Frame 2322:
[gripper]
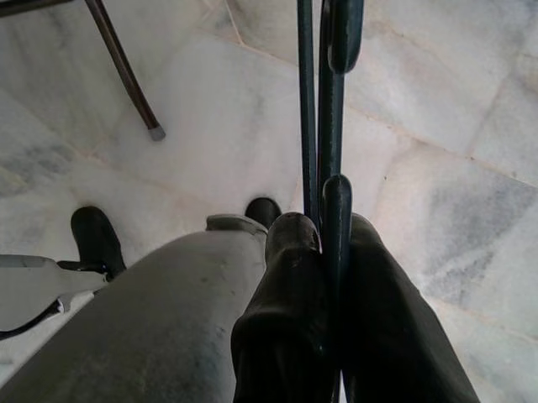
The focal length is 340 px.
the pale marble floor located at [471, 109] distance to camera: 59.7 cm
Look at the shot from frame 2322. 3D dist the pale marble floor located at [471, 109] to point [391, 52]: 17.3 cm
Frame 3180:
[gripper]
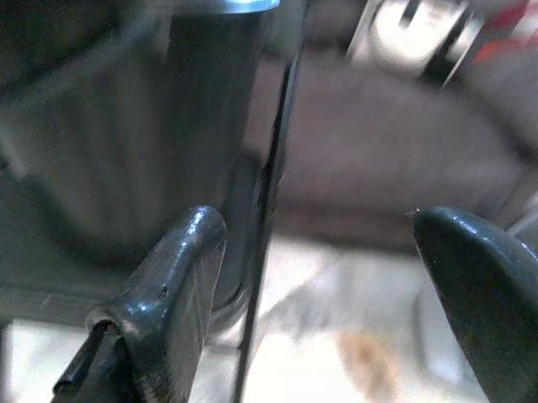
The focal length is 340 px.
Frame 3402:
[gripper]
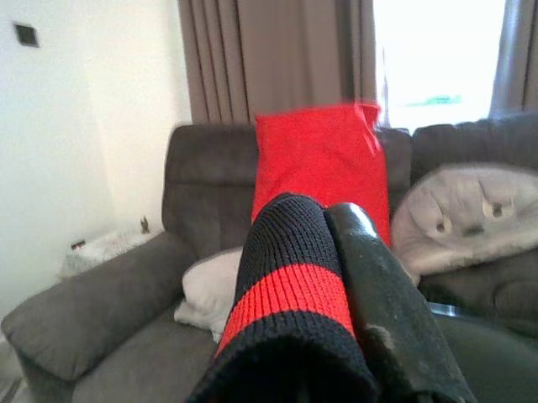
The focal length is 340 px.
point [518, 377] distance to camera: 33.0 cm
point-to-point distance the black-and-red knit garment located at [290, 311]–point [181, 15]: 155.6 cm
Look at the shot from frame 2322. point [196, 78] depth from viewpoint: 60.9 cm
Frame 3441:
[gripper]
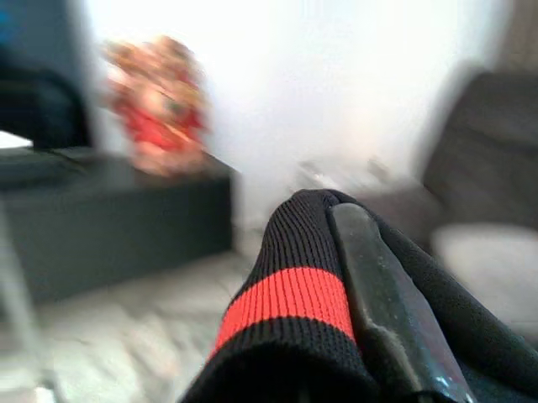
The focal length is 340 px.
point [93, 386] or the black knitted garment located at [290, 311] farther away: point [93, 386]
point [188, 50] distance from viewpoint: 122.7 cm
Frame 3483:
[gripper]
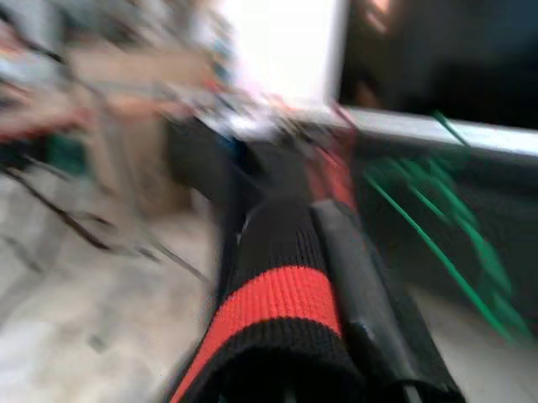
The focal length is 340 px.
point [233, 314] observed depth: 7.6 cm
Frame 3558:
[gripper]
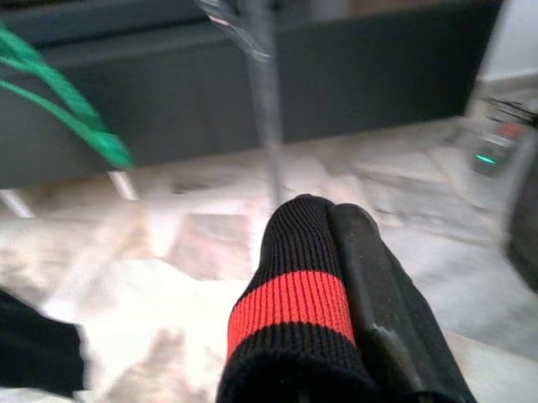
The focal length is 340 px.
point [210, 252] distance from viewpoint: 108.0 cm
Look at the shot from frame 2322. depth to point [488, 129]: 59.8 cm
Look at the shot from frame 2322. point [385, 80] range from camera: 59.8 cm
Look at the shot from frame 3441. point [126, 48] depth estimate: 109.8 cm
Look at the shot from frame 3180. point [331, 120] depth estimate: 78.1 cm
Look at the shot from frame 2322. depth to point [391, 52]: 59.6 cm
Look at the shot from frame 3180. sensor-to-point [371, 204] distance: 84.6 cm
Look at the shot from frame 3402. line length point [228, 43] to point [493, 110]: 99.1 cm
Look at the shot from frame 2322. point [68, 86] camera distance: 61.6 cm
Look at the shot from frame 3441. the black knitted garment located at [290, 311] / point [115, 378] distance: 122.3 cm
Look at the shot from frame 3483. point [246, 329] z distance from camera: 6.8 cm
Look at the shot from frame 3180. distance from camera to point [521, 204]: 84.0 cm
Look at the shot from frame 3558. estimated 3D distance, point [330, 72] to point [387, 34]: 16.3 cm
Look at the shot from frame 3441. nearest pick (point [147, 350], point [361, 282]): point [361, 282]
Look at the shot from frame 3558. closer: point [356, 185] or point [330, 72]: point [330, 72]
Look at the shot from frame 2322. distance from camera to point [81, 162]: 62.2 cm
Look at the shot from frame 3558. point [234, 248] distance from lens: 107.9 cm
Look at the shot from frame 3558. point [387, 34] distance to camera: 85.1 cm
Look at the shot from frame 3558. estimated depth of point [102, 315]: 96.8 cm
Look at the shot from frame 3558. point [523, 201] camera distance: 80.7 cm
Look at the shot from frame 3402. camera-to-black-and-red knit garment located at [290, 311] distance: 6.7 cm
